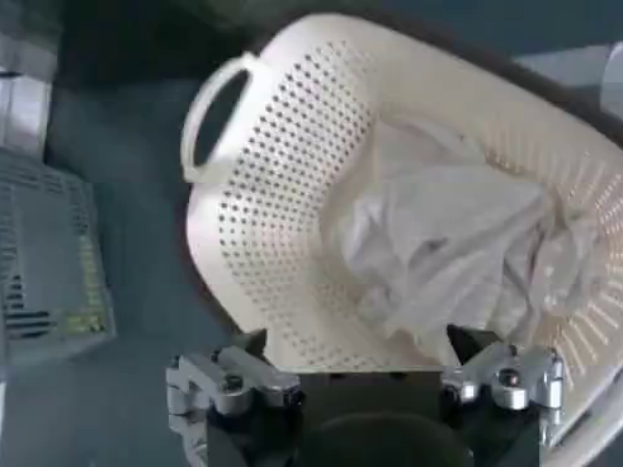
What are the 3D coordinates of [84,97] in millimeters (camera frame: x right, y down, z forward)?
(-479, -289, 925)

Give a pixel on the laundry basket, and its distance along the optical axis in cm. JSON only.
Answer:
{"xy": [317, 165], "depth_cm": 48.4}

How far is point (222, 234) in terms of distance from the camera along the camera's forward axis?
17.33 inches

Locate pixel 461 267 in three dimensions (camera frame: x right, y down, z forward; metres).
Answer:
(0.149, 0.033, 0.404)

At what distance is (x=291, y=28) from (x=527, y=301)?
330 millimetres

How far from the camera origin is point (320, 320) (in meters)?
0.468

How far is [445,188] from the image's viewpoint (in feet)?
1.398

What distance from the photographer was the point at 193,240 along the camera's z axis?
1.353 feet

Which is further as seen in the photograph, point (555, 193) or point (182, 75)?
point (182, 75)

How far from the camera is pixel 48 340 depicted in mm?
676

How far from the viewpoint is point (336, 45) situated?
0.380 meters

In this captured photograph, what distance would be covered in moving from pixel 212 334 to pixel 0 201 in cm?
38.9

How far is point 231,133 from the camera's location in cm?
40.6

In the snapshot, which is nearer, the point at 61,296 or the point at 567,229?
the point at 567,229

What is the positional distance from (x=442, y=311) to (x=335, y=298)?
0.417ft

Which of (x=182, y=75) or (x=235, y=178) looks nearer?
(x=235, y=178)

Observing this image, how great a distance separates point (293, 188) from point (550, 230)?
0.886 feet

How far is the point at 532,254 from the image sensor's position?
0.387 m
